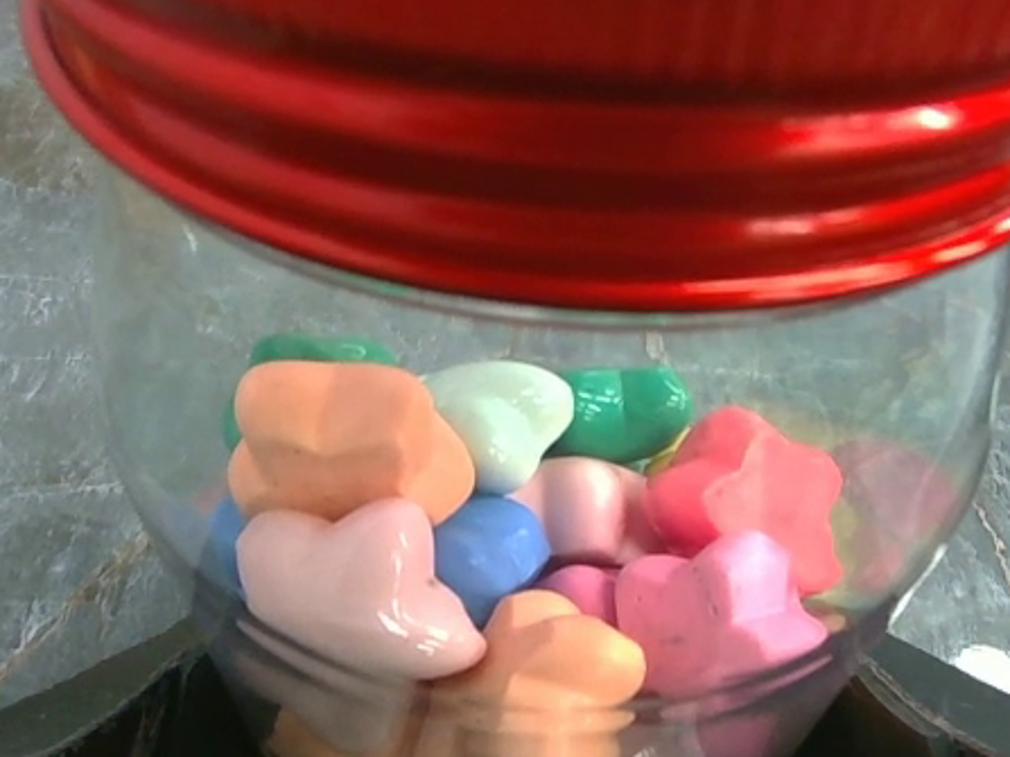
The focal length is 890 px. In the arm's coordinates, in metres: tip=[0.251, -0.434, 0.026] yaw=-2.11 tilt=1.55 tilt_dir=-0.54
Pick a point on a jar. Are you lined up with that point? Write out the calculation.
Jar: pixel (627, 378)
Going straight down, the gripper lands at: (511, 625)
Error right in the picture: about -0.001 m
Error up in the picture: about -0.011 m (measured parallel to the ground, though from here the point appears above the landing spot)
Picture right, in the arm's axes = (cos(yaw), sin(yaw)) = (cos(-2.11), sin(-2.11)) = (-0.513, -0.858)
Picture up, in the arm's axes = (-sin(yaw), cos(yaw)) = (0.858, -0.513)
Move = error right * picture right + error up * picture up = -0.001 * (-0.513, -0.858) + (-0.011) * (0.858, -0.513) = (-0.009, 0.007) m
New position = tip + move = (0.251, -0.434) + (-0.009, 0.007) = (0.242, -0.427) m
Length of the move = sqrt((-0.009)^2 + 0.007^2) = 0.011 m
Lined up (within 0.02 m)? 0.011 < 0.02, so yes
